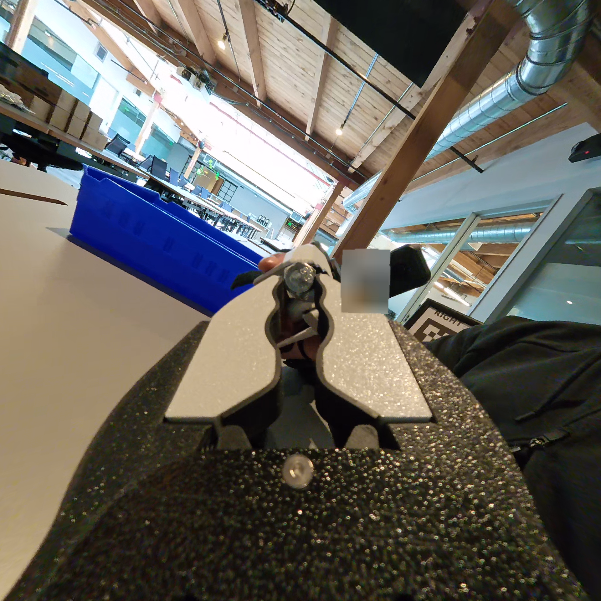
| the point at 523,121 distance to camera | 2721 millimeters |
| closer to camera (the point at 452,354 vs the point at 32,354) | the point at 32,354 |
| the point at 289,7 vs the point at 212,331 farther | the point at 289,7 |
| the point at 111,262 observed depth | 369 millimeters |
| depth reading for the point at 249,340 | 87 millimeters |
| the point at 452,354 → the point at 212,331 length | 457 millimeters |
